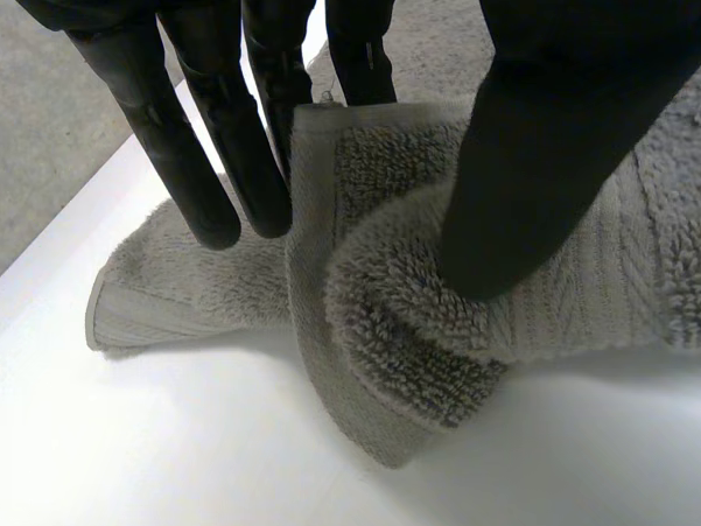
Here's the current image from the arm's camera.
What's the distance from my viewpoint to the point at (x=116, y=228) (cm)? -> About 40 centimetres.
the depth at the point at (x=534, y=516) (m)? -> About 0.14 metres.
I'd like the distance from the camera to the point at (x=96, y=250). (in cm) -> About 40 centimetres.
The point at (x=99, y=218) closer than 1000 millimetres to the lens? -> Yep.
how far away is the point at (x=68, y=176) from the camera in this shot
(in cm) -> About 54 centimetres.
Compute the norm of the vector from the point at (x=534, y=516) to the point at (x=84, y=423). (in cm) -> About 23 centimetres.
